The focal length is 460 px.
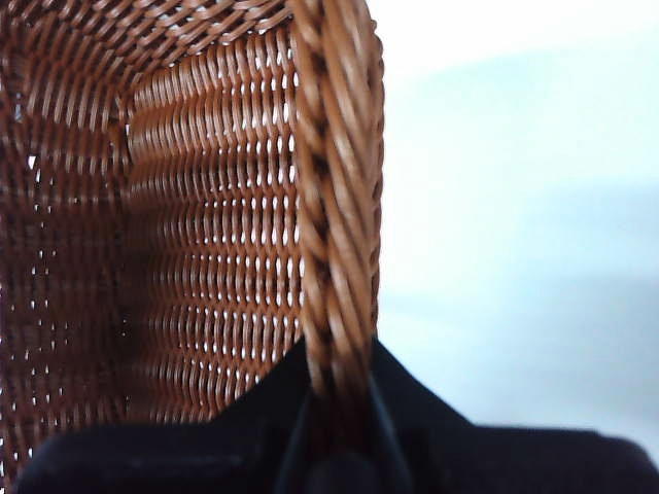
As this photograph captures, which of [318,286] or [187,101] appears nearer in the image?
[318,286]

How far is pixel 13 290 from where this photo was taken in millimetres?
227

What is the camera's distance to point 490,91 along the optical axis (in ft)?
1.051

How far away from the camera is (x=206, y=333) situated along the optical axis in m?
0.219

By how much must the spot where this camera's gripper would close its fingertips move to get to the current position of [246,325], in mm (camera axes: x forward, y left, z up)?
(81, 41, -6)

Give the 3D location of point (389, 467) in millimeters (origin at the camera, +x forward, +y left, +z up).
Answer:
(82, -9, -39)

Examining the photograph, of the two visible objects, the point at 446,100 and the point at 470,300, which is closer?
the point at 470,300

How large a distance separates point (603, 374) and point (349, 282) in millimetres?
198

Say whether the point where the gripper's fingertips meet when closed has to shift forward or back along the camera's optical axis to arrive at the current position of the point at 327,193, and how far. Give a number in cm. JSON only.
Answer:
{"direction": "back", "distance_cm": 2.2}

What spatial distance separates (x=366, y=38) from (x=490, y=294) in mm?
211

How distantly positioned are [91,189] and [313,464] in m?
0.217

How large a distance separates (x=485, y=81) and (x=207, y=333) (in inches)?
9.84

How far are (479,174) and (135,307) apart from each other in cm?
22.5

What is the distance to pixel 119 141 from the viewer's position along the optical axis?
0.260 m

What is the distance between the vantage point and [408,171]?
0.335m

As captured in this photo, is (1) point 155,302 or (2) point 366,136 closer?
(2) point 366,136

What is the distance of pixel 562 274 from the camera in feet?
0.859

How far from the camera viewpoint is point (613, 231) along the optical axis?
25.5cm

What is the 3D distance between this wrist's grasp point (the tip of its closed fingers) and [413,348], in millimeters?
182

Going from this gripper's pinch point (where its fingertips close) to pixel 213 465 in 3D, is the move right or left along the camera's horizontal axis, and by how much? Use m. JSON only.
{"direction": "left", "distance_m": 0.017}

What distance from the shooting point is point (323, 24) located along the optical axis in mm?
99

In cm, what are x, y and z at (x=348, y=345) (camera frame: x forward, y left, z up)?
(10.3, -0.2, -2.2)

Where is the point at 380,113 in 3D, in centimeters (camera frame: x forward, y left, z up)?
(11.2, -1.0, 3.2)

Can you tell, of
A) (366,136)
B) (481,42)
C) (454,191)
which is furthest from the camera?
(481,42)

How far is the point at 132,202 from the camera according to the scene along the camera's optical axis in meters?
0.258

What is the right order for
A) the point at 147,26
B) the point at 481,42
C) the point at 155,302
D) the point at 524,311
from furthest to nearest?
1. the point at 481,42
2. the point at 524,311
3. the point at 155,302
4. the point at 147,26

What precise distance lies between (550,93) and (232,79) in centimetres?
20.2
